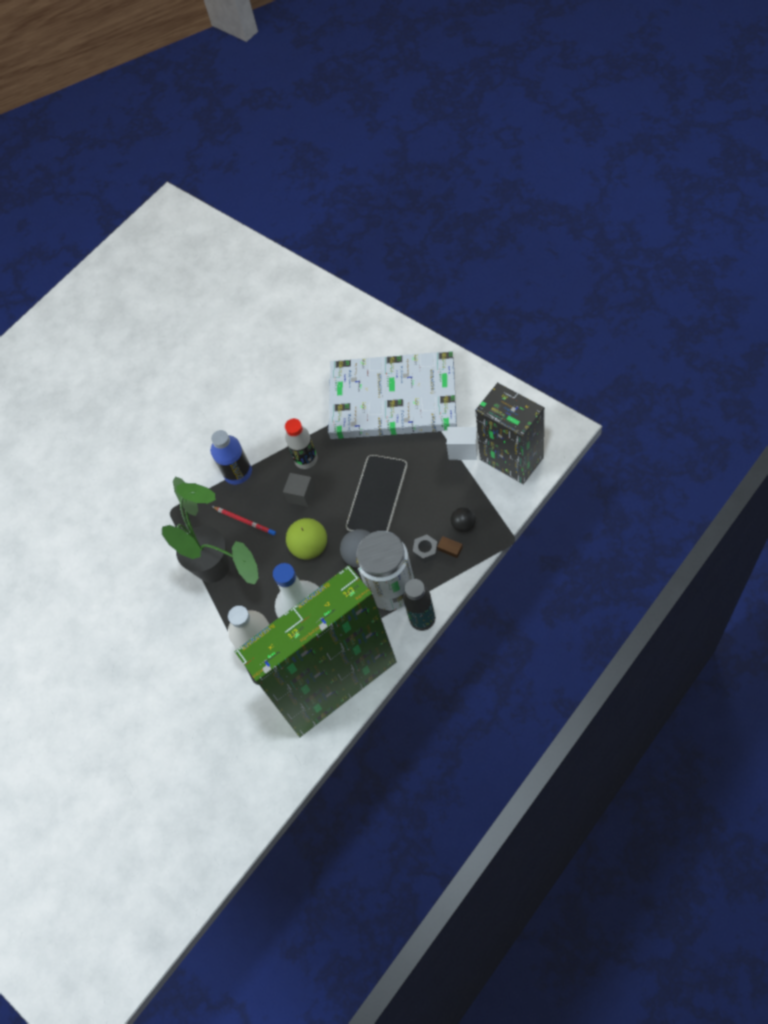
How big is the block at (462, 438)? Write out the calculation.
Physical span ≈ 5.9 cm
Opposite edges: (462, 427), (462, 459)
Span in the image = 459 - 427 = 32 px
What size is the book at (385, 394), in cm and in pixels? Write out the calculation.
Physical span ≈ 23.3 cm
Opposite edges: (329, 399), (454, 390)
Span in the image = sqrt((454 - 329)^2 + (399 - 390)^2) = 125 px
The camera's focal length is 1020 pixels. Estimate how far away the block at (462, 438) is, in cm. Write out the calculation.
Depth = focal length * physical span / span in the image = 1020 * 5.9 / 32 = 188.1 cm
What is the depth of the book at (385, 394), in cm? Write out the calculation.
Depth = focal length * physical span / span in the image = 1020 * 23.3 / 125 = 190.1 cm
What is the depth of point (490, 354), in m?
2.73
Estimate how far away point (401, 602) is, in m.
1.69
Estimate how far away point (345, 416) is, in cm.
187.3
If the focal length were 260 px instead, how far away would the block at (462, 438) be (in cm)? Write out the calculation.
Depth = focal length * physical span / span in the image = 260 * 5.9 / 32 = 47.9 cm
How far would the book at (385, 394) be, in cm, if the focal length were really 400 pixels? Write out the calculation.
Depth = focal length * physical span / span in the image = 400 * 23.3 / 125 = 74.6 cm
